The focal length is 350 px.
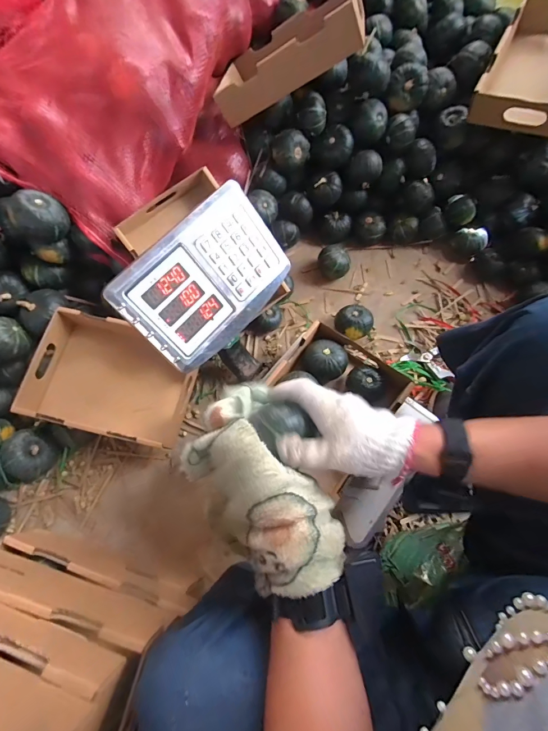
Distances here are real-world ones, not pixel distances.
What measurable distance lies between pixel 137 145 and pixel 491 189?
2.594 ft

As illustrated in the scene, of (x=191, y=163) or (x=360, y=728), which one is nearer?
(x=360, y=728)

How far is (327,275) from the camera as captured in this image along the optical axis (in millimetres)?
881

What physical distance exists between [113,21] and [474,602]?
3.679 feet

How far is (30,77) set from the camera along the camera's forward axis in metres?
0.714

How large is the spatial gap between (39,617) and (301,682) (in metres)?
0.275

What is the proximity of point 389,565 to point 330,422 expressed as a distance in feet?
1.181

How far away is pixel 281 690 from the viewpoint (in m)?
0.292

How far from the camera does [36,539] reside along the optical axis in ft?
2.219

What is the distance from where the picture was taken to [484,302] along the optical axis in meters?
0.861

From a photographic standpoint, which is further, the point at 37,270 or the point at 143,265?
the point at 37,270

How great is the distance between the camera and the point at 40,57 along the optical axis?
0.726m

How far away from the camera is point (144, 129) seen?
27.61 inches

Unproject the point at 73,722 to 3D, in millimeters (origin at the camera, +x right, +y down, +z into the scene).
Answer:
(-151, 269, 265)

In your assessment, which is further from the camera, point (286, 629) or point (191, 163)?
point (191, 163)

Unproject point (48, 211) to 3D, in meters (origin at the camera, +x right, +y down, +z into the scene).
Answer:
(-0.429, -0.292, 0.672)

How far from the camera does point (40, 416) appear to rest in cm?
65.1

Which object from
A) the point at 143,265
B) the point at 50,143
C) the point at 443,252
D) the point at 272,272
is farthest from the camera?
the point at 443,252

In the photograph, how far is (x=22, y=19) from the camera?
769 millimetres

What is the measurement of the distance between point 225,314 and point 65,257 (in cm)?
46.2

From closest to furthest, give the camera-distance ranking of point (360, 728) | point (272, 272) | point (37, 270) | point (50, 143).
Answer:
point (360, 728), point (272, 272), point (50, 143), point (37, 270)

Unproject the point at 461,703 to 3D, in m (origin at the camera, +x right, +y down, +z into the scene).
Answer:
(0.130, 0.234, 0.244)

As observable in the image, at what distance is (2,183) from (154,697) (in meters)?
0.883
